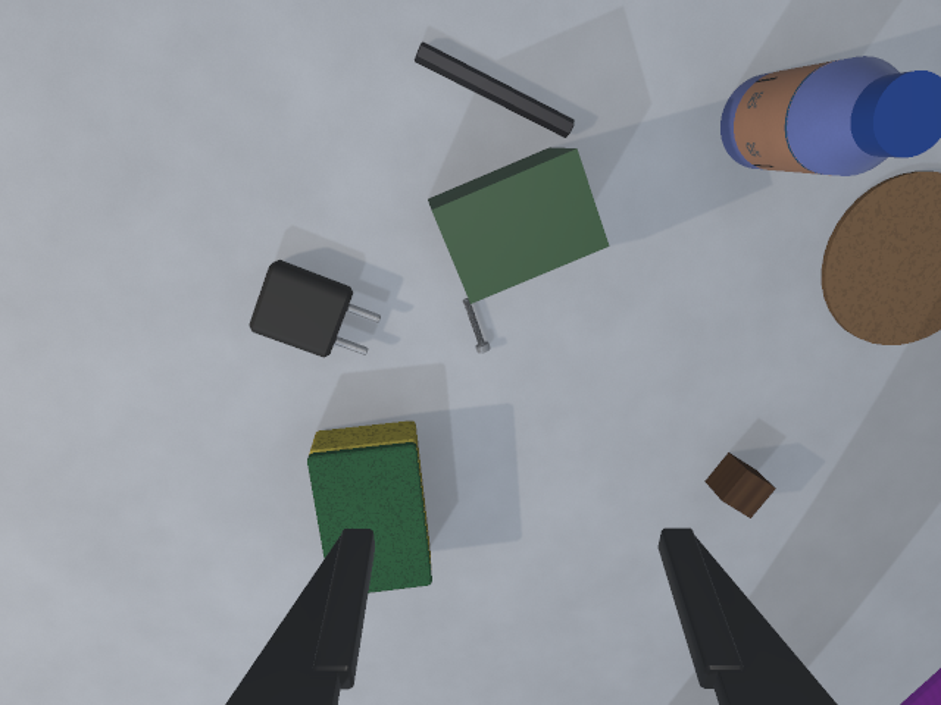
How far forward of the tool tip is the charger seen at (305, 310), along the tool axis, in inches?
7.3in

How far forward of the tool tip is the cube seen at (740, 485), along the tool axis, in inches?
6.9in

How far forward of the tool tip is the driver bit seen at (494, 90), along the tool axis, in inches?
9.1in

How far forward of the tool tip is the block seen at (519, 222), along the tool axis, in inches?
6.7in

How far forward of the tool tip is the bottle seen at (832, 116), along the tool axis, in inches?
6.4in

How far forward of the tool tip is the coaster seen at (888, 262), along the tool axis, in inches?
9.1in

